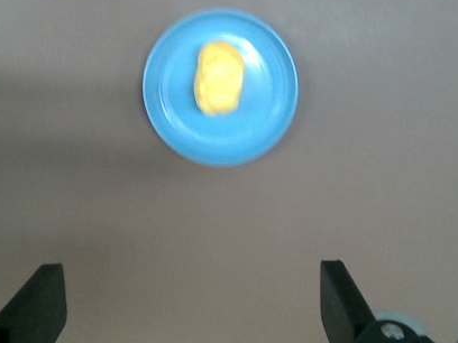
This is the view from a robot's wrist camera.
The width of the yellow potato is 0.056 m.
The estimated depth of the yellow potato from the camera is 0.511 m.
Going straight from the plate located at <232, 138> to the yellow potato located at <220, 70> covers 0.103 m.
